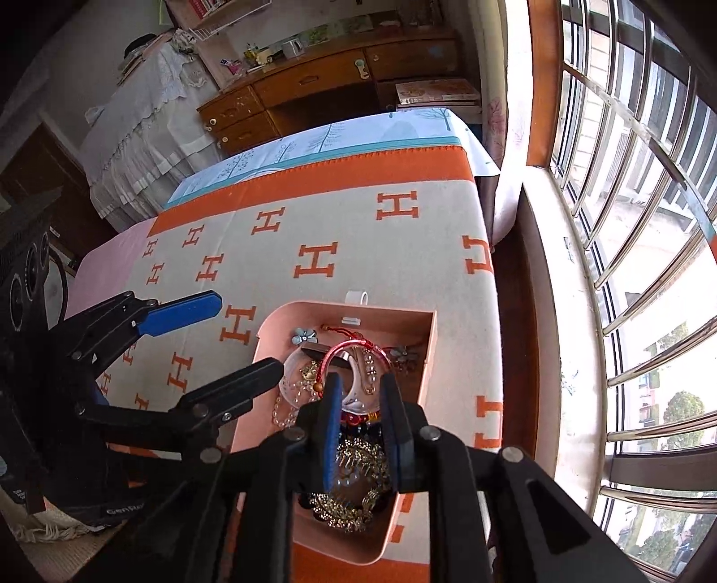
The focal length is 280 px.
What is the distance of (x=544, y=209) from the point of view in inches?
24.76

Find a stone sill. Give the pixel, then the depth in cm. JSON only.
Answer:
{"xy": [556, 314], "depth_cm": 51.3}

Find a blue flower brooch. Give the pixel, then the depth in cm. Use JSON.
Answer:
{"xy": [304, 335], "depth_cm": 23.1}

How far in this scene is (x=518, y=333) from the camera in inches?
30.18

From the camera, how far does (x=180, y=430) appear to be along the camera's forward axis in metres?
0.081

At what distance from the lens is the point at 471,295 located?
0.727 ft

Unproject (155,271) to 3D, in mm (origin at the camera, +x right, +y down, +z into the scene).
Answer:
(-379, -68, 403)

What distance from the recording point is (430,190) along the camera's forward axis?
28.6 centimetres

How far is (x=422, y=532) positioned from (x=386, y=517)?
3.7cm

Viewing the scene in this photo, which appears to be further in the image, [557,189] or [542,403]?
[557,189]

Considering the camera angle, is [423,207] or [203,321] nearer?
[423,207]

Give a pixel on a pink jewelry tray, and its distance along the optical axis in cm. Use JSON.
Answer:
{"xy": [268, 332], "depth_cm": 21.4}

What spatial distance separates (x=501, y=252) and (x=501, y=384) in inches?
34.22

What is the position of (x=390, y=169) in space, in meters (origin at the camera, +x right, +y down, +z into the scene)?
(0.041, -0.180, 0.321)

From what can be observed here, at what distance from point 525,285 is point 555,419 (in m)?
0.473

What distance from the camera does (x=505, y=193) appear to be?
67.0 centimetres

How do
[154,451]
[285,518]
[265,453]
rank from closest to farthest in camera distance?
[285,518], [265,453], [154,451]

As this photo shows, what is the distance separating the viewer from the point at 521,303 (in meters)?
0.799

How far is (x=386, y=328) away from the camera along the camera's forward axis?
0.212m

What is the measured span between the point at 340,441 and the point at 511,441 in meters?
0.698

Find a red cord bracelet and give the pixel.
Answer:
(352, 342)
